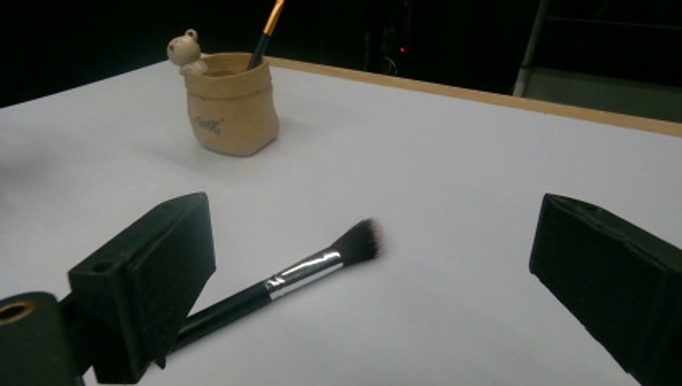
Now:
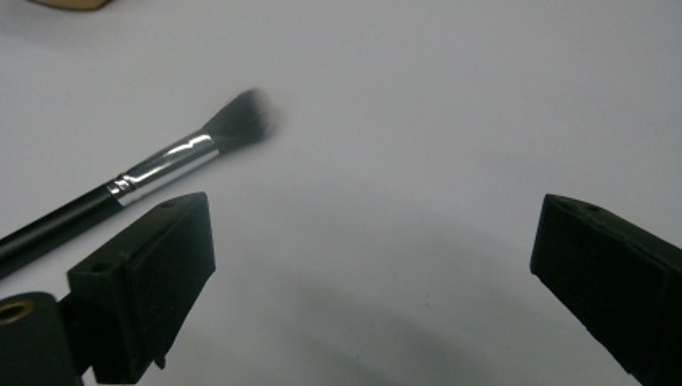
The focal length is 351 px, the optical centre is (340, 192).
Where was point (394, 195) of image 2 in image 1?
[491, 314]
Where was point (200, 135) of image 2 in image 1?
[330, 251]
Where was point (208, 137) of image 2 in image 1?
[336, 253]
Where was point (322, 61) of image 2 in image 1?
[420, 199]
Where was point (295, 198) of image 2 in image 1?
[404, 308]
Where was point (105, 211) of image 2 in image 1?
[259, 302]
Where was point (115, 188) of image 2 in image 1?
[269, 285]
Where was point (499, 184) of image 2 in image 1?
hidden
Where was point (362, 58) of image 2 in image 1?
[453, 198]
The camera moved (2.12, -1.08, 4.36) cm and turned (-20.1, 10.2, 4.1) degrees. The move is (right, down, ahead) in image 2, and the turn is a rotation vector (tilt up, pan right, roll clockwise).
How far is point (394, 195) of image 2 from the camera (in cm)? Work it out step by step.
Match in image 1: (491, 314)
Lens distortion: small
Corrected for the turn = (491, 314) rotated by (20.1, -10.2, -4.1) degrees = (419, 175)
Shift in x = 419 - 394 = 25 px
Pixels from centre = 419 - 340 = 79 px
Depth = (focal length * move right - pixels from centre * move ahead) / shift = (351 * 2.12 - 79 * 4.36) / 25 = (744.12 - 344.44) / 25 = 399.68 / 25 = 16.0 cm
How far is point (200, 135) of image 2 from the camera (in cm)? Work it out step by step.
Match in image 1: (330, 251)
Lens distortion: small
Corrected for the turn = (330, 251) rotated by (20.1, -10.2, -4.1) degrees = (266, 129)
Shift in x = 266 - 200 = 66 px
Pixels from centre = 266 - 340 = -74 px
Depth = (focal length * move right - pixels from centre * move ahead) / shift = (351 * 2.12 - (-74) * 4.36) / 66 = (744.12 - (-322.64)) / 66 = 1066.76 / 66 = 16.2 cm
